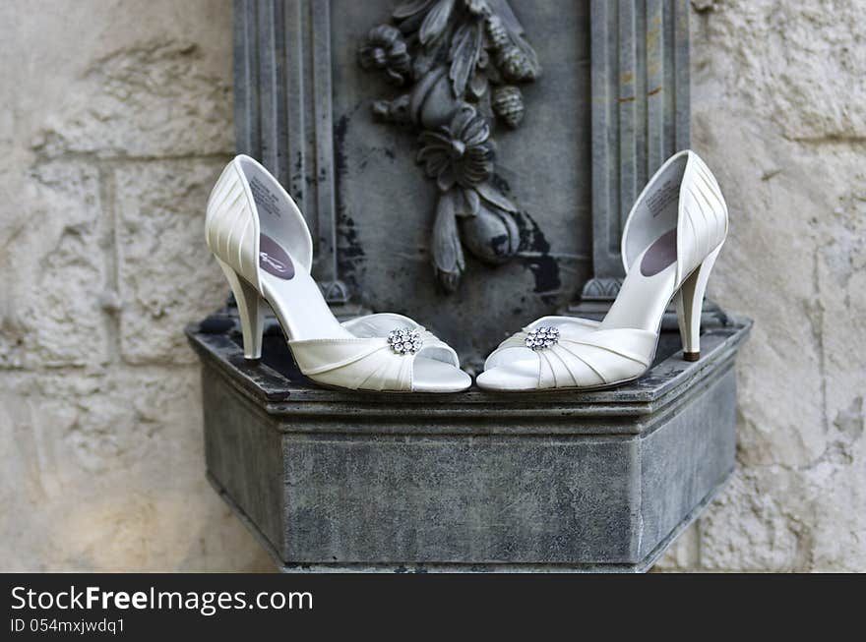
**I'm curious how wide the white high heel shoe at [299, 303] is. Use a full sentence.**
To grasp the white high heel shoe at [299, 303], the gripper must open about 3.1 inches.

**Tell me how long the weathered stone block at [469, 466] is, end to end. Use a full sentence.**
At full length, the weathered stone block at [469, 466] measures close to 15.8 inches.

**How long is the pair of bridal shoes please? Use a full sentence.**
The real-world length of the pair of bridal shoes comes to approximately 15.1 inches.

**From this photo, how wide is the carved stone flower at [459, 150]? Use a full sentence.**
The carved stone flower at [459, 150] measures 2.8 inches across.

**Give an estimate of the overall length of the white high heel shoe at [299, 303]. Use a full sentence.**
Measured along its longest side, the white high heel shoe at [299, 303] is about 10.1 inches.

